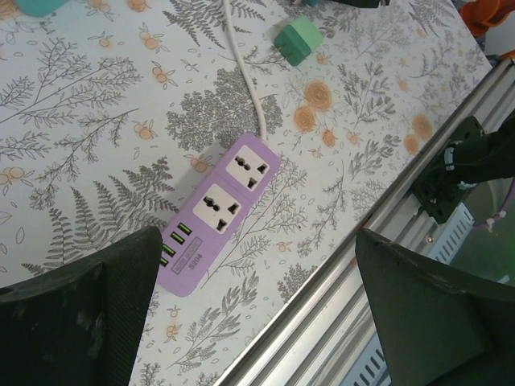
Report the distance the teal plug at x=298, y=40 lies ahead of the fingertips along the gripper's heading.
The teal plug at x=298, y=40 is 11.1 inches ahead.
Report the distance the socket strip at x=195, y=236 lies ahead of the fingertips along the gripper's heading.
The socket strip at x=195, y=236 is 2.4 inches ahead.
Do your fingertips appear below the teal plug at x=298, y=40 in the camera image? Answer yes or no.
Yes.
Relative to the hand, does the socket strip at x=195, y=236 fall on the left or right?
Left, no doubt.
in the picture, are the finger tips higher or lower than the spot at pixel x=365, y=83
The finger tips are lower in the picture.
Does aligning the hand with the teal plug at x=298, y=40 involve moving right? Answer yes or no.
Yes.
